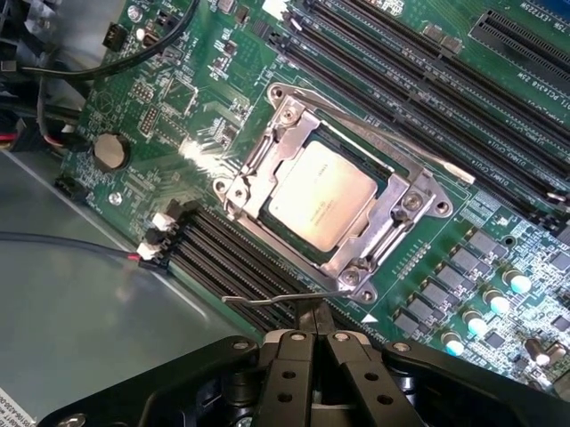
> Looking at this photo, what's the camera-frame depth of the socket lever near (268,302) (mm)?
around 190 mm
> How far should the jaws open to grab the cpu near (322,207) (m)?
around 0.038 m
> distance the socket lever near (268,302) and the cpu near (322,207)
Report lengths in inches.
around 2.4 in
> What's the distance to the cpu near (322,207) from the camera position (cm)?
around 16.6 cm
